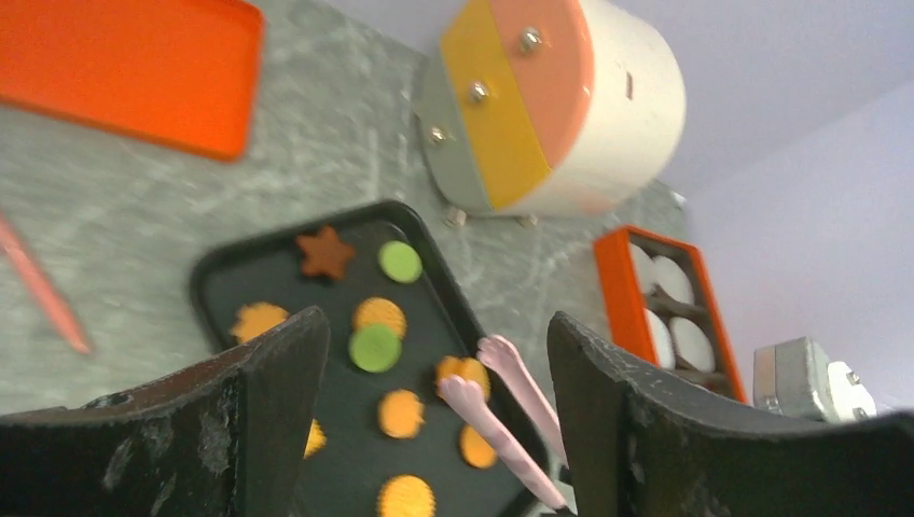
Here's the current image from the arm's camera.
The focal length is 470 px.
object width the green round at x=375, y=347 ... 4.5 cm
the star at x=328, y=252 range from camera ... 43.2 cm
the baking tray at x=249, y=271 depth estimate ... 40.4 cm
